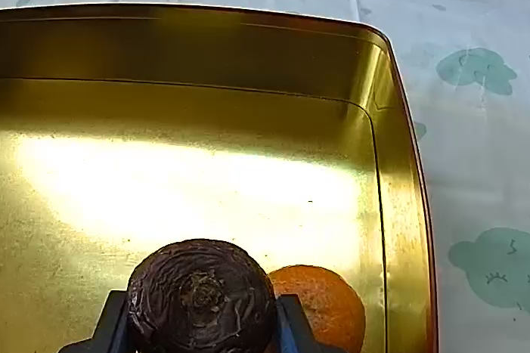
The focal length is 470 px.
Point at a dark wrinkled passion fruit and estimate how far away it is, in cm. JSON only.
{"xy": [202, 301], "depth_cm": 10.6}
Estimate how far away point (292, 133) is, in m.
0.22
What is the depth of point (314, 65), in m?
0.22
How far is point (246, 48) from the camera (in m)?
0.22
